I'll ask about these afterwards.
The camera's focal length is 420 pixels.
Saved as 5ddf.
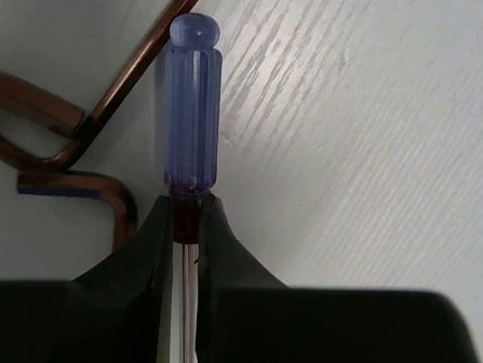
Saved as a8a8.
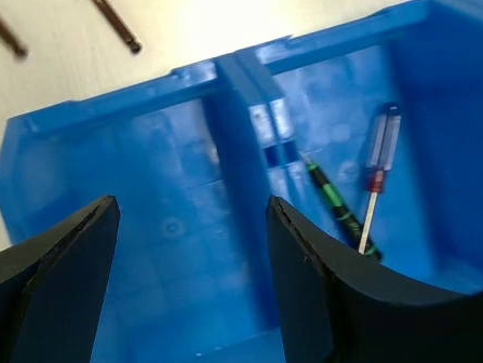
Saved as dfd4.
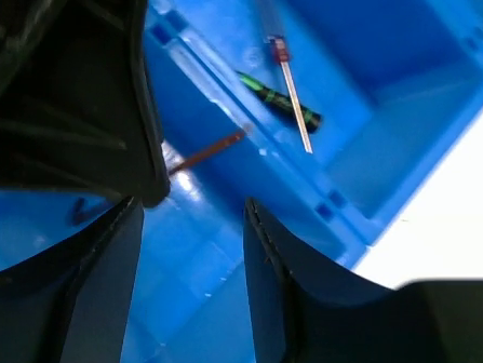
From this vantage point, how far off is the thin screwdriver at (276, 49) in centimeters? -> 33.7cm, roughly.
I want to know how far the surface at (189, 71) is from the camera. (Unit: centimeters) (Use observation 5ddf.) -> Depth: 12.6cm.
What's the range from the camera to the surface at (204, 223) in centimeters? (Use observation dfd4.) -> 33.6cm, roughly.
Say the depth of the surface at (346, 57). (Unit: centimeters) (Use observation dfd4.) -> Roughly 36.8cm.
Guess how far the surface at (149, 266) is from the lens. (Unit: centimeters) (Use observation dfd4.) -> Around 32.3cm.
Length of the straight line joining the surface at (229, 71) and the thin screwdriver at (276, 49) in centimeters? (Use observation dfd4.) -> Somewhere around 12.2cm.
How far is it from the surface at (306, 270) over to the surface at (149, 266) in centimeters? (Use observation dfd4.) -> approx 25.6cm
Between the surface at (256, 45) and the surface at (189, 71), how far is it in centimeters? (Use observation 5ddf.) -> Approximately 2.7cm.
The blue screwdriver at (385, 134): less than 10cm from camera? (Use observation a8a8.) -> no
